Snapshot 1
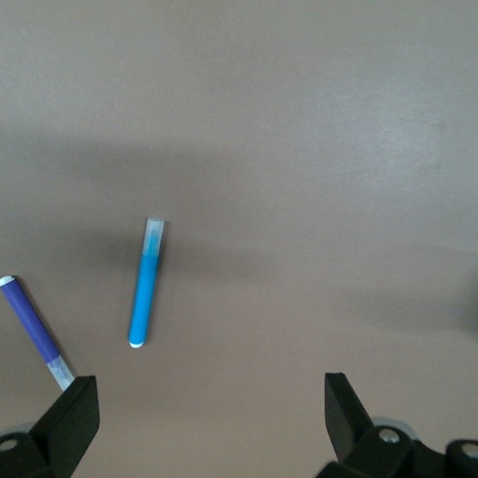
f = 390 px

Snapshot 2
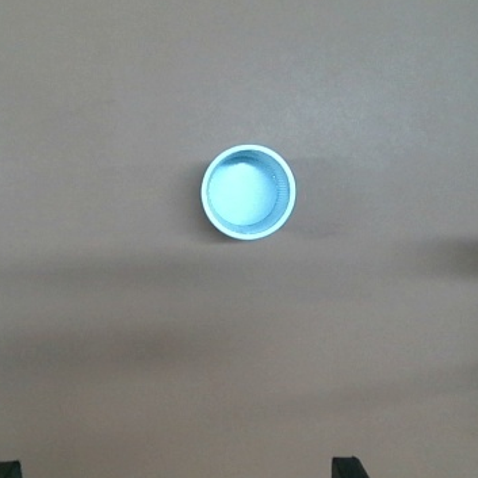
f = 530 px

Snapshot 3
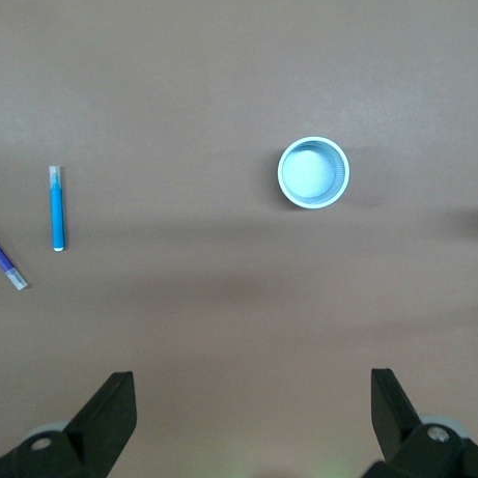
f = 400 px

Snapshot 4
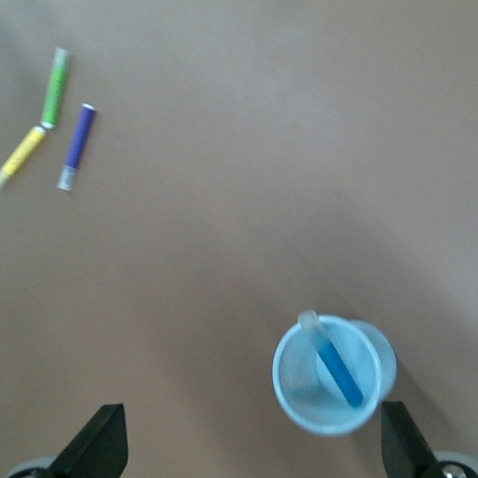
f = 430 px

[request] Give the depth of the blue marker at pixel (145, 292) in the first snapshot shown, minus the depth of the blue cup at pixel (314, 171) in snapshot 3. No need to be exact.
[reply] -213 millimeters
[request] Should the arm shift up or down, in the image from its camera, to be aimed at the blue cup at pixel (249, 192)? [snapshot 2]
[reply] up
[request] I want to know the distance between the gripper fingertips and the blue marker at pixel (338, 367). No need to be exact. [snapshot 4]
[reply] 219 millimeters
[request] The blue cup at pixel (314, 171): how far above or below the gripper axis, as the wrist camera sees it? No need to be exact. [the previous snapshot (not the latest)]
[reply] up by 96 millimeters
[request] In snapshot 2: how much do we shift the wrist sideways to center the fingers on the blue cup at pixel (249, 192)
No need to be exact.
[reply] right by 55 millimeters
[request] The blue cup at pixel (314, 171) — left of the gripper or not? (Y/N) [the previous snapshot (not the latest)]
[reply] N
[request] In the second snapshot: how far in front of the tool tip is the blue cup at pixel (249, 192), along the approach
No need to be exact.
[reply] 431 millimeters
